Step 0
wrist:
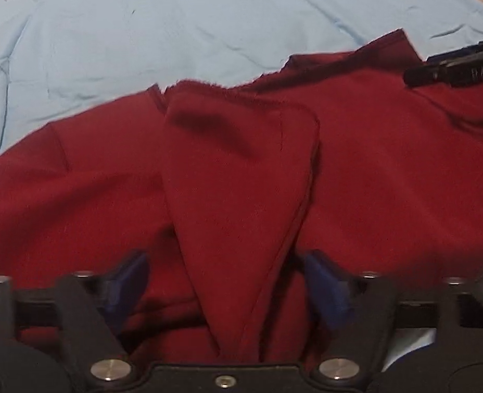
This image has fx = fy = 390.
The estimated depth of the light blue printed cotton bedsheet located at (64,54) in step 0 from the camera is 16.5 inches.
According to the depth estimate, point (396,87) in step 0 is 13.7 inches from the camera.
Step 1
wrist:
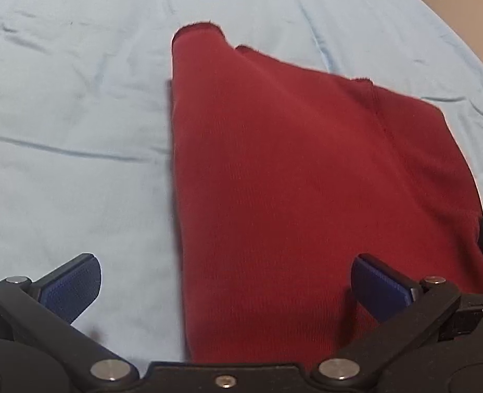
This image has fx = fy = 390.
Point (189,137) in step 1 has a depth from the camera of 8.7 inches.
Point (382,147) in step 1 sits 11.0 inches from the camera.
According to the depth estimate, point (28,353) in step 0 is 2.3 inches from the camera.
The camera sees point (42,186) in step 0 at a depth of 8.4 inches.
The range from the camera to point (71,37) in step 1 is 12.4 inches.
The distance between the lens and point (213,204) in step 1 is 7.6 inches.
